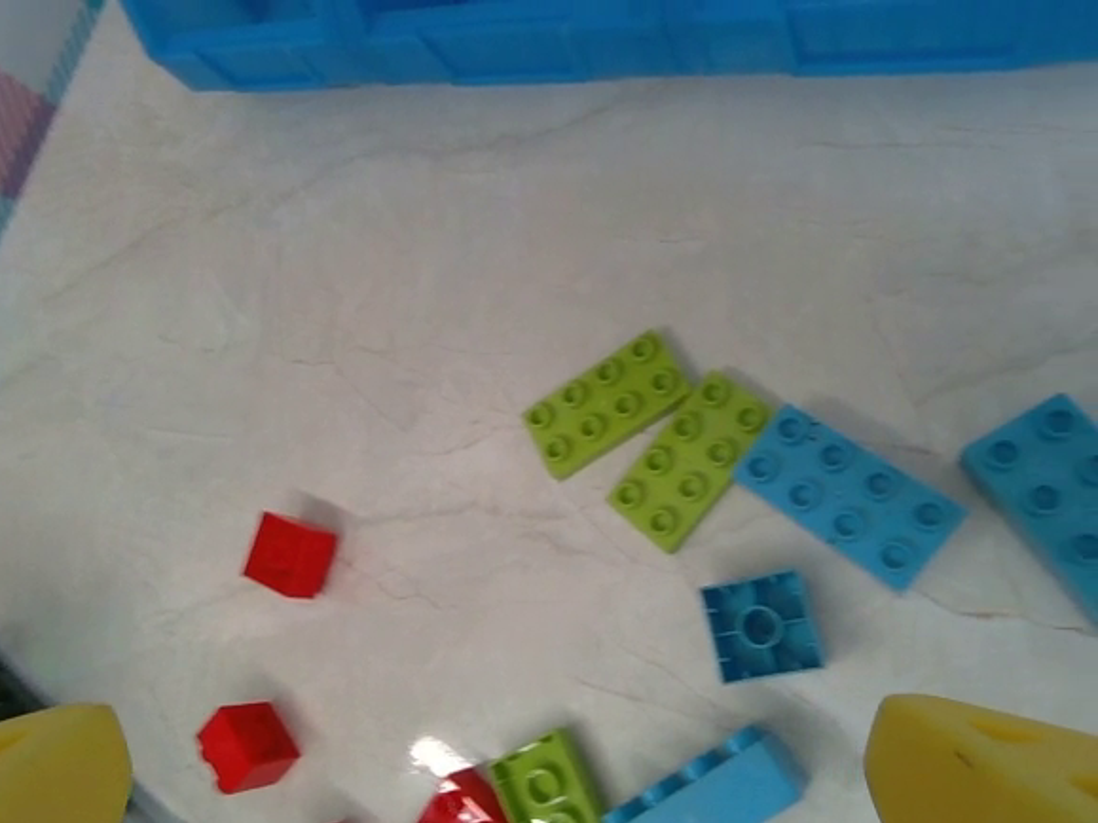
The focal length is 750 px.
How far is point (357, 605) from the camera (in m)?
0.34
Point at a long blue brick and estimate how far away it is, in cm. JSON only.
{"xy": [732, 787], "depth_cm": 22.2}
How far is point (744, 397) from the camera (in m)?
0.27
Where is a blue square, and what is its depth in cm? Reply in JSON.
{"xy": [759, 617], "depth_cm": 24.1}
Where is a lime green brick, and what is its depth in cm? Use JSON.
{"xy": [611, 402], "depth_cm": 29.1}
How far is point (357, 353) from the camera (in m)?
0.37
